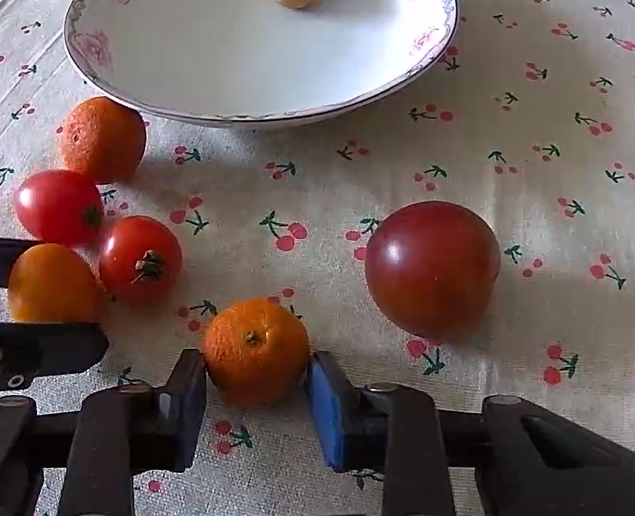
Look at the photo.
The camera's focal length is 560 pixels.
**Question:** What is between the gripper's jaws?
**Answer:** A small orange citrus fruit.

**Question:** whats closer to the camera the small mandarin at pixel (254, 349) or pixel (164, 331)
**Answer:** the small mandarin at pixel (254, 349)

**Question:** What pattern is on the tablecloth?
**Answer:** It has a print of small red cherries with green leaves.

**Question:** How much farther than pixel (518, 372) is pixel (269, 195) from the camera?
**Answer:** approximately 41 mm

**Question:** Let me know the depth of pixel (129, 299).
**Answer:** approximately 179 mm

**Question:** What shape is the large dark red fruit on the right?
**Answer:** It is round, like a ball.

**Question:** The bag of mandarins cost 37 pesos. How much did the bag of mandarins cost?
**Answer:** 37 pesos.

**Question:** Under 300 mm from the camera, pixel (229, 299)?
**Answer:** yes

